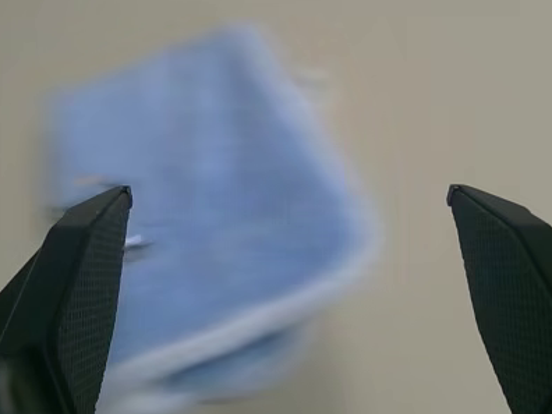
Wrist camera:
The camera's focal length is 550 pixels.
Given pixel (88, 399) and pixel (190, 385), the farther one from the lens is pixel (190, 385).
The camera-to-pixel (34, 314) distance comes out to 83 millimetres.
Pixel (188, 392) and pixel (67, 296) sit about 149 millimetres from each other.
